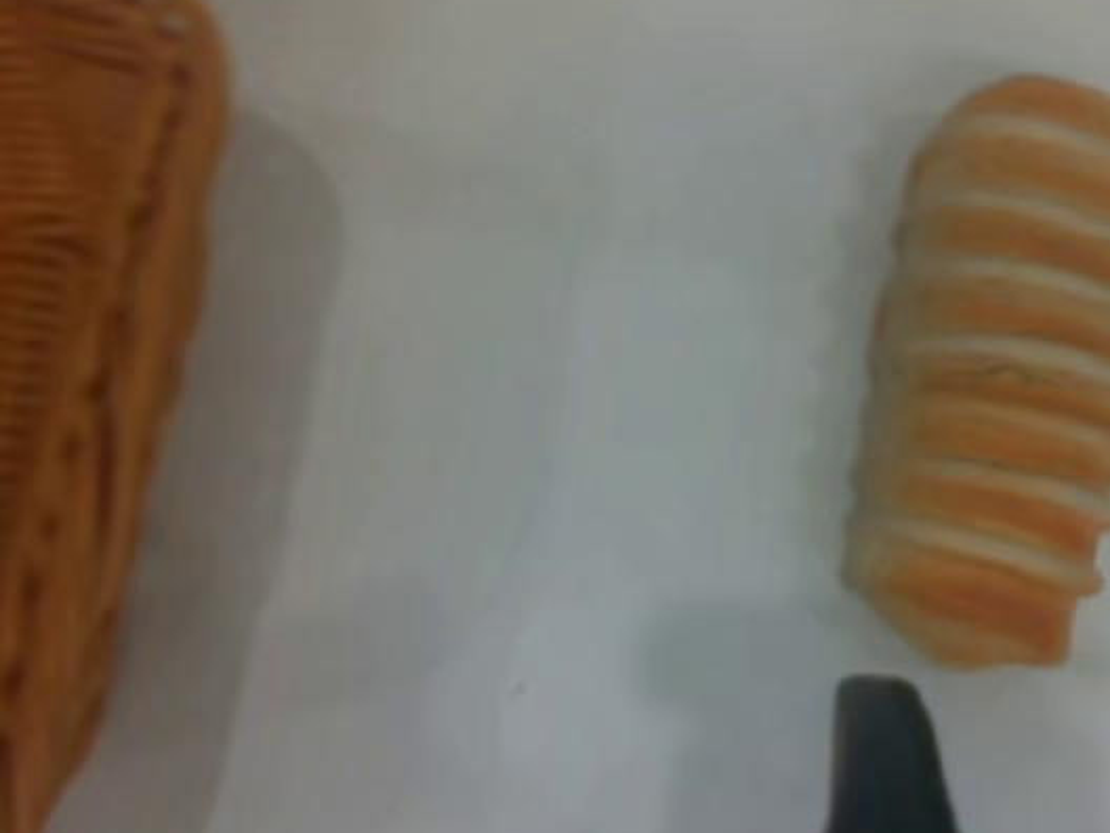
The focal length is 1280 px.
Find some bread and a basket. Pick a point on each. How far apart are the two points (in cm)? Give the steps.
Bread: pixel (1012, 320), depth ≈ 29.3 cm
Basket: pixel (114, 83), depth ≈ 26.2 cm
Gap across the image ≈ 19.6 cm
Depth gap = 29.3 − 26.2 = 3.1 cm
Distance = √(gap across the image² + depth gap²) = √(19.6² + 3.1²) = 19.8 cm
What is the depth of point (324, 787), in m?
0.304
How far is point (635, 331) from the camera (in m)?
0.331
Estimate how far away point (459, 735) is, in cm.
30.8
